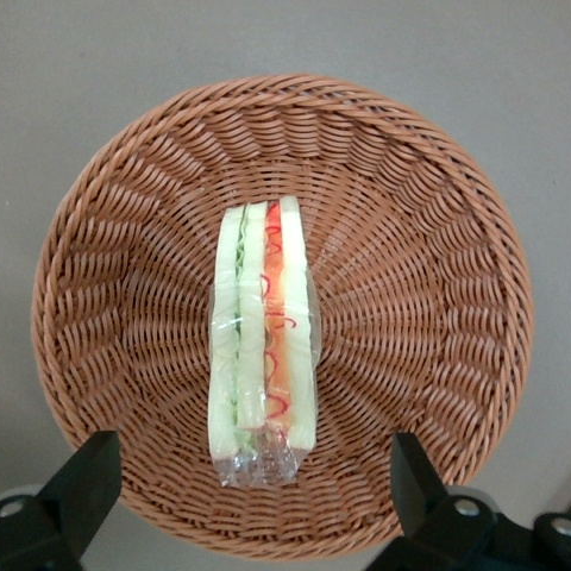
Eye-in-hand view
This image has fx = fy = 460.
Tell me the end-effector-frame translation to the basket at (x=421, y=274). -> 9.7 cm to the right, 4.0 cm up and 14.8 cm forward to get there.
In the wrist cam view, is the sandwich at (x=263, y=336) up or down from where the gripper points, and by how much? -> Jog 2.3 cm up.
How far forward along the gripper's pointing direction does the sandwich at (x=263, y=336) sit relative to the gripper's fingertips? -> 5.5 cm along the approach axis.
